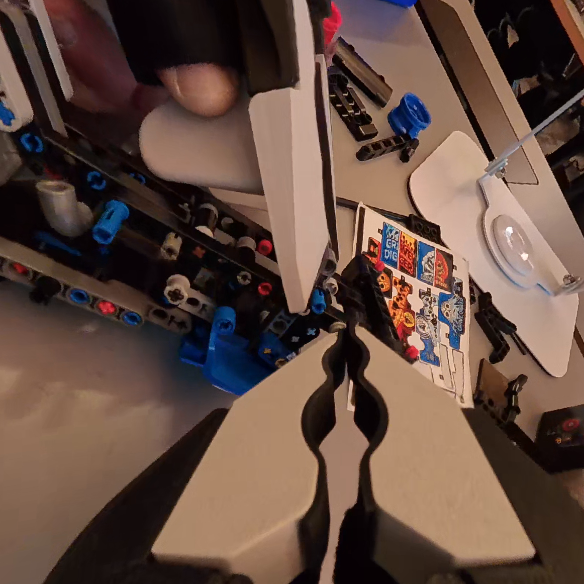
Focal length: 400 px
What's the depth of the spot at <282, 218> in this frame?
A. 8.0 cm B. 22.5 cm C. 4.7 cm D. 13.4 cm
D
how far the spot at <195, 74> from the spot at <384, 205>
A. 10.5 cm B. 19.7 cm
B
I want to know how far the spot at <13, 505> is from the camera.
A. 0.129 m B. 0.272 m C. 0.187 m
A
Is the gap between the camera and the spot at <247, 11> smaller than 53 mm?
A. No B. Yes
A
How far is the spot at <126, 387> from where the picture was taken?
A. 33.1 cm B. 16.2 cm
B
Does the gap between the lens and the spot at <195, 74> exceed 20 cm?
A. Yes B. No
B
